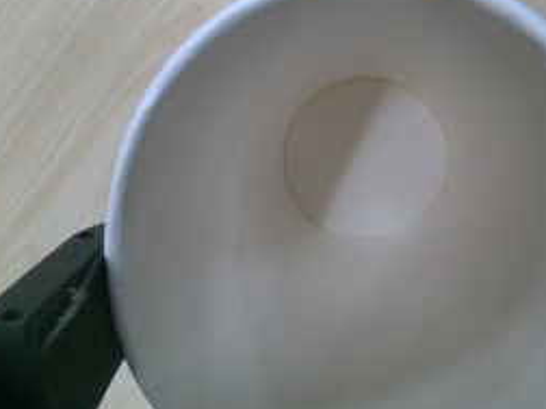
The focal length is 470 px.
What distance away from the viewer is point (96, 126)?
20.7cm

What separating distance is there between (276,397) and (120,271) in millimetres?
40

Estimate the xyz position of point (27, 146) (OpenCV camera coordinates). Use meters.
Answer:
(-0.107, -0.025, 0.209)

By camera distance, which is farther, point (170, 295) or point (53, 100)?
point (53, 100)

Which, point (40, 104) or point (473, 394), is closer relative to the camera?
point (473, 394)

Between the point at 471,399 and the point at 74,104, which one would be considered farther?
the point at 74,104

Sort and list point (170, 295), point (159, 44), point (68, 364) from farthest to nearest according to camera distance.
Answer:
point (159, 44) → point (170, 295) → point (68, 364)

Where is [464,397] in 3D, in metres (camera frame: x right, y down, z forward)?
(0.036, 0.036, 0.085)

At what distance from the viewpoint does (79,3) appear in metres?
0.209

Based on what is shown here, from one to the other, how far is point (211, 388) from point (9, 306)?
0.128 feet

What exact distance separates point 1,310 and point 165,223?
3.1cm

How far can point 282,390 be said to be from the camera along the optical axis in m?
0.093

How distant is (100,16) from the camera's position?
20.8 centimetres

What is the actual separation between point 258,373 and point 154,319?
24 millimetres

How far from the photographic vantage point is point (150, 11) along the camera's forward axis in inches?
8.11

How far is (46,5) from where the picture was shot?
211 millimetres

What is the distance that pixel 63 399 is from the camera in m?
0.066

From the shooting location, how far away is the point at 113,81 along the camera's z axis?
207 millimetres

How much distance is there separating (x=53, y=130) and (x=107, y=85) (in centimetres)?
3.1

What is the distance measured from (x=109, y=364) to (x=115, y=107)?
0.150 metres

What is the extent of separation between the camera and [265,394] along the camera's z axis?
0.300ft

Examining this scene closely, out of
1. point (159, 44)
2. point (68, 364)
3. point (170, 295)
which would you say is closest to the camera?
point (68, 364)

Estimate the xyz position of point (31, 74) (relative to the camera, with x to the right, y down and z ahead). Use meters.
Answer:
(-0.105, -0.057, 0.210)
